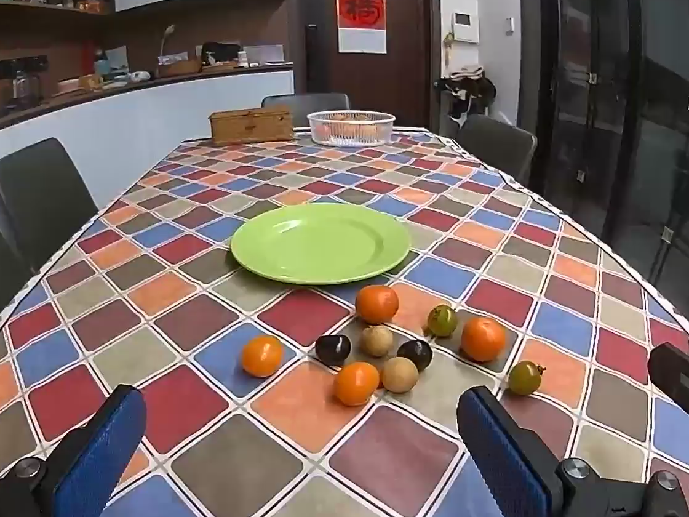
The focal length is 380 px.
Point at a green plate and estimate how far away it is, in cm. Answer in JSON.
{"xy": [304, 244], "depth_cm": 47.9}
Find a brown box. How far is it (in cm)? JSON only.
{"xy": [252, 125], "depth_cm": 106.3}
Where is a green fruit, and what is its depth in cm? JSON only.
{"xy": [526, 375], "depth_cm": 24.8}
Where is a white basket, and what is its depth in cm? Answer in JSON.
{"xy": [334, 128], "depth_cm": 97.1}
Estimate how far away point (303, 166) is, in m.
0.816
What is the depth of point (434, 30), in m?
1.955
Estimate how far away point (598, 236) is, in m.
1.361
